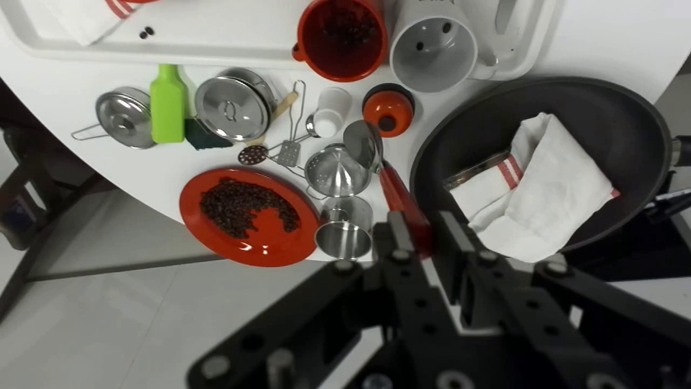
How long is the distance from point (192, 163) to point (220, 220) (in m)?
0.127

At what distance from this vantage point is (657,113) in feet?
1.473

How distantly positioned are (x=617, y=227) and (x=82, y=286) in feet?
4.460

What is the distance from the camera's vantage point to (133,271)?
1177 mm

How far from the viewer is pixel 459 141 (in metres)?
0.526

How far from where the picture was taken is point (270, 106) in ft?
1.720

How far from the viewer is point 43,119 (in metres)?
0.620

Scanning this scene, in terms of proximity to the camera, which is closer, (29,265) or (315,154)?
(315,154)

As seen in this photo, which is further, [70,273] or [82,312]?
[70,273]

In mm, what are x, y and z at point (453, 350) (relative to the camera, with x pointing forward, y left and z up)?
(80, -22, -31)

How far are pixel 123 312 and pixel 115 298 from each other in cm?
7.6

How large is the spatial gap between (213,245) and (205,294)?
32.4 cm

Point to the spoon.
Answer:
(393, 189)

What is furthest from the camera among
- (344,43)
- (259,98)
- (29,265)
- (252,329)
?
(29,265)

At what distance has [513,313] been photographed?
0.096 meters

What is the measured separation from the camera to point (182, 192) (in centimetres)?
66.1

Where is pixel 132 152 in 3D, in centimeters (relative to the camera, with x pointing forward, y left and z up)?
(63.9, 34.4, 7.0)

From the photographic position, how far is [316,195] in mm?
655
